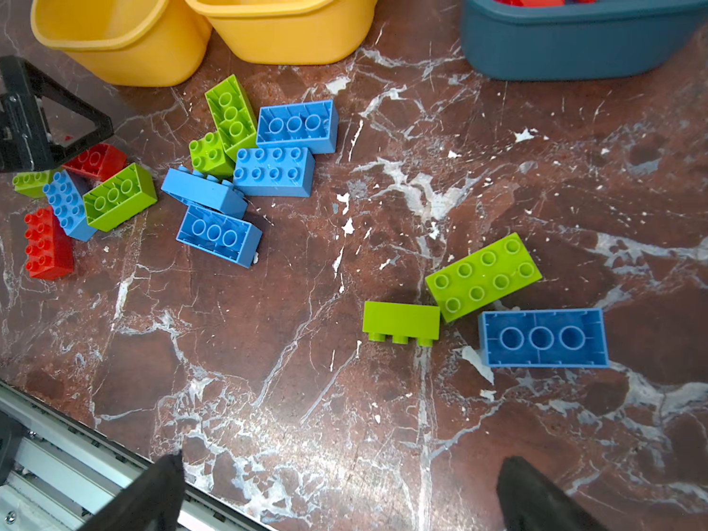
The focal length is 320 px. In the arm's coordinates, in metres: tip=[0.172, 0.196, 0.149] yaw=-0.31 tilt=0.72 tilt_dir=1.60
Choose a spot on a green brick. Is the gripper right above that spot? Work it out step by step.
Green brick: at (498, 270)
Spot straight below the gripper: (389, 403)
Error right in the picture: about 0.076 m
Error up in the picture: about 0.081 m
Picture right, in the arm's axes = (cos(yaw), sin(yaw)) = (cos(-0.31), sin(-0.31)) = (0.952, -0.305)
Picture up, in the arm's axes = (-sin(yaw), cos(yaw)) = (0.305, 0.952)
Move = error right * picture right + error up * picture up = 0.076 * (0.952, -0.305) + 0.081 * (0.305, 0.952) = (0.097, 0.054) m
New position = tip + move = (0.172, 0.196) + (0.097, 0.054) = (0.269, 0.250) m
Distance to move = sqrt(0.097^2 + 0.054^2) = 0.111 m
Lined up (within 0.02 m)? 0.111 >= 0.02, so no
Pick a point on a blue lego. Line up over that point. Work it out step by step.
Blue lego: at (530, 339)
Spot straight below the gripper: (389, 403)
Error right in the picture: about 0.089 m
Error up in the picture: about 0.040 m
Picture right, in the arm's axes = (cos(yaw), sin(yaw)) = (cos(-0.31), sin(-0.31)) = (0.952, -0.305)
Picture up, in the arm's axes = (-sin(yaw), cos(yaw)) = (0.305, 0.952)
Move = error right * picture right + error up * picture up = 0.089 * (0.952, -0.305) + 0.040 * (0.305, 0.952) = (0.097, 0.011) m
New position = tip + move = (0.172, 0.196) + (0.097, 0.011) = (0.269, 0.207) m
Distance to move = sqrt(0.097^2 + 0.011^2) = 0.098 m
Lined up already (within 0.02 m)? 0.098 >= 0.02, so no
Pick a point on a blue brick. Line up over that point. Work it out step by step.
Blue brick: at (274, 171)
Spot straight below the gripper: (389, 403)
Error right in the picture: about -0.082 m
Error up in the picture: about 0.169 m
Picture right, in the arm's axes = (cos(yaw), sin(yaw)) = (cos(-0.31), sin(-0.31)) = (0.952, -0.305)
Picture up, in the arm's axes = (-sin(yaw), cos(yaw)) = (0.305, 0.952)
Move = error right * picture right + error up * picture up = -0.082 * (0.952, -0.305) + 0.169 * (0.305, 0.952) = (-0.027, 0.186) m
New position = tip + move = (0.172, 0.196) + (-0.027, 0.186) = (0.145, 0.382) m
Distance to move = sqrt((-0.027)^2 + 0.186^2) = 0.188 m
Lined up already (within 0.02 m)? 0.188 >= 0.02, so no
